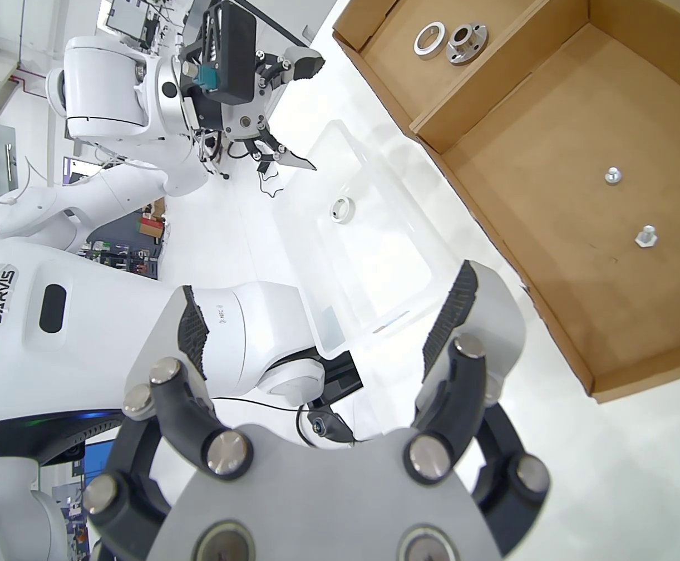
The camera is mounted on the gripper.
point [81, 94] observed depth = 9.2 inches
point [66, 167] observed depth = 134.7 inches
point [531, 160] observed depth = 11.2 inches
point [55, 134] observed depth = 139.6 inches
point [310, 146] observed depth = 22.6 inches
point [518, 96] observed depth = 11.5 inches
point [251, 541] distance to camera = 1.9 inches
